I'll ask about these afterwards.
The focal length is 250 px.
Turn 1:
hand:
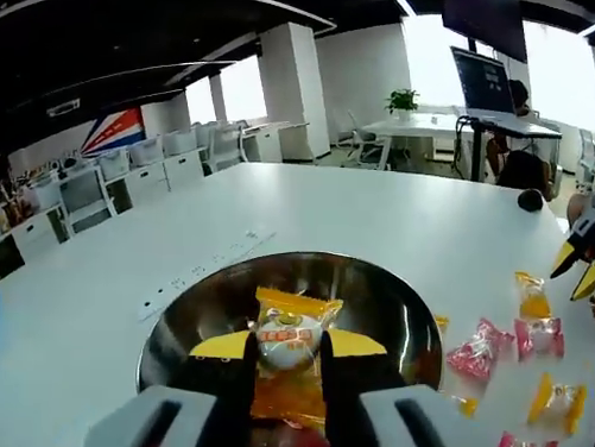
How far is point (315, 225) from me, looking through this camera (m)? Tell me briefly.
Estimated at 0.47 m.

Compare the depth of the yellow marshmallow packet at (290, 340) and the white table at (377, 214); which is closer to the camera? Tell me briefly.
Pretty sure it's the yellow marshmallow packet.

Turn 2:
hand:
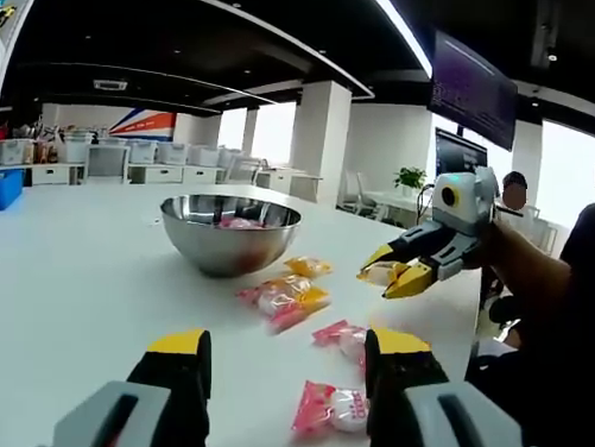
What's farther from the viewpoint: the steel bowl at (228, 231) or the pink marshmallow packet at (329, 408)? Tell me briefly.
The more distant is the steel bowl.

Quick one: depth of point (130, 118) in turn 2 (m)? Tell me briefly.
Roughly 5.58 m from the viewpoint.

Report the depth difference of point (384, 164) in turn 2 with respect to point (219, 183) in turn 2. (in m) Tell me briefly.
Something like 2.00 m.

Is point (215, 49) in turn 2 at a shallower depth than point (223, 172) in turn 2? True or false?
false

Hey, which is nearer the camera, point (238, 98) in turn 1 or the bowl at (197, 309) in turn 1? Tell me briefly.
The bowl at (197, 309) in turn 1 is closer to the camera.

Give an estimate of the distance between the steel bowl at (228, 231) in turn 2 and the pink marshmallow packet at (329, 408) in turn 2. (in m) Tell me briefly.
It's about 0.19 m.

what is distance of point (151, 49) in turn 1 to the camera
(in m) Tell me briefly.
Point (151, 49) in turn 1 sits about 2.99 m away.

